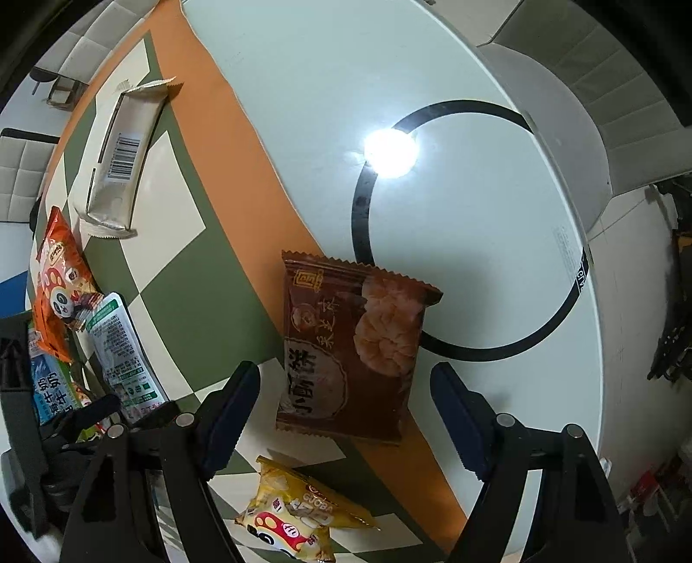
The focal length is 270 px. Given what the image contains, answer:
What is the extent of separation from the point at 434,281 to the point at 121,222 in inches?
7.55

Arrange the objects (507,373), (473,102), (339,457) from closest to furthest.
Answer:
(473,102), (507,373), (339,457)

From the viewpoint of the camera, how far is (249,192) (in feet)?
0.387

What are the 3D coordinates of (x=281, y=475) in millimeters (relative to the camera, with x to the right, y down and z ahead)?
(-40, 114, 136)

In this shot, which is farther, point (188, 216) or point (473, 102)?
point (188, 216)

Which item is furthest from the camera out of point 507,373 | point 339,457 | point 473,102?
point 339,457

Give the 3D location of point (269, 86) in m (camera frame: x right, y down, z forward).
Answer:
(-0.039, -0.109, 0.106)

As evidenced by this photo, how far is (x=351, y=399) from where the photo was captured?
110 millimetres

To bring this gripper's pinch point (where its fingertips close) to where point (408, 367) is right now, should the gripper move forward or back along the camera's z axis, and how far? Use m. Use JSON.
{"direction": "back", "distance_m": 0.023}

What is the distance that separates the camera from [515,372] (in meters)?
0.119

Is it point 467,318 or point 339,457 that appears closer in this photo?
point 467,318

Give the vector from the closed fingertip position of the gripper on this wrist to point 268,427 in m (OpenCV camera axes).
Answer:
(-0.048, 0.046, 0.017)

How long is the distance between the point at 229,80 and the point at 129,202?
3.88 inches

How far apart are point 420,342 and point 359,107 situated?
0.117 meters

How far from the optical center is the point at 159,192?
12.4cm

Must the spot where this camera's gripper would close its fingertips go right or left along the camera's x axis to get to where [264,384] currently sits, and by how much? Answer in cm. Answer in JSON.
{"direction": "left", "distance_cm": 4.6}

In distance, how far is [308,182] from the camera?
0.115 meters

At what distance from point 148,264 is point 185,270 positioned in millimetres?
35

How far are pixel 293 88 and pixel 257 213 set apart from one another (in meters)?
0.070

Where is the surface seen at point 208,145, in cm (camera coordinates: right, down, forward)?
(-7.4, -8.1, 11.6)

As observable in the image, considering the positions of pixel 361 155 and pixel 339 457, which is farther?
pixel 339 457

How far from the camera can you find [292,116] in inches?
4.28

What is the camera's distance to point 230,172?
0.117 meters

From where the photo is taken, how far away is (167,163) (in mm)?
120

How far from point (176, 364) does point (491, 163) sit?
0.216 metres

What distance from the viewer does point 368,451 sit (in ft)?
0.460

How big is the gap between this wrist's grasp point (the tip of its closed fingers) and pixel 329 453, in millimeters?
65
